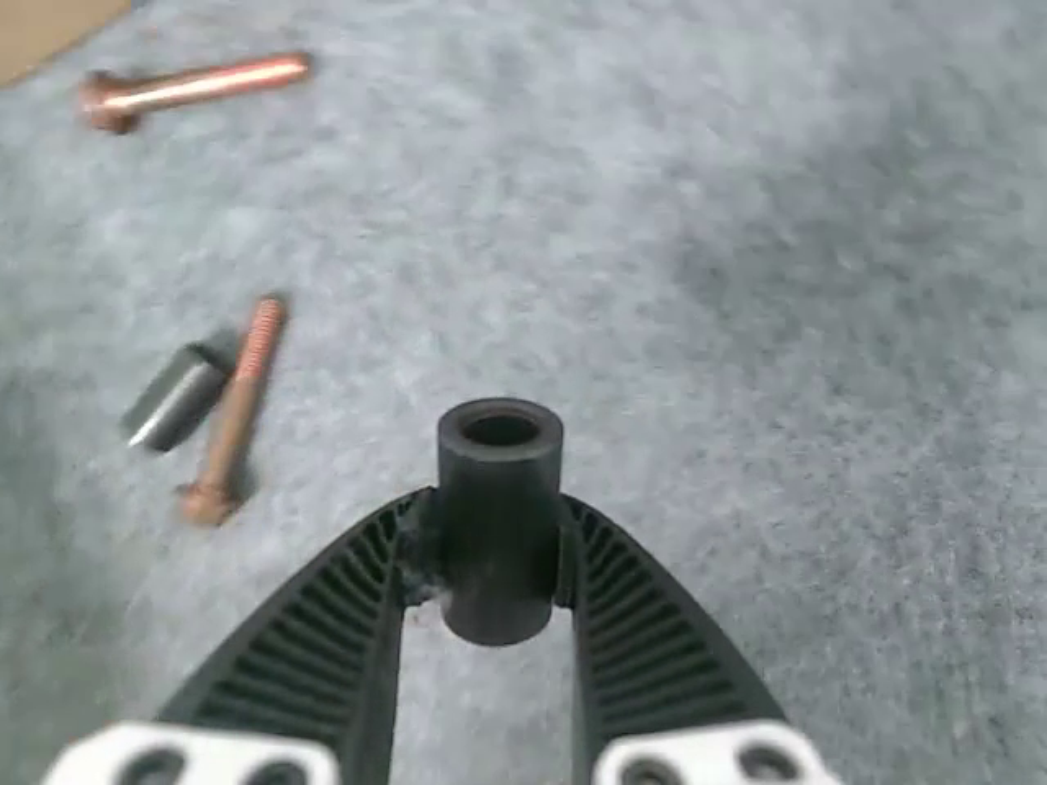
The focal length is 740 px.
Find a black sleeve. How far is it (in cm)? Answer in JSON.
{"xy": [499, 476], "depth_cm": 10.9}
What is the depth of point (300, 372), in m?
0.243
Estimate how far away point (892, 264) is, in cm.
21.9
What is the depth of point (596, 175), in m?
0.231
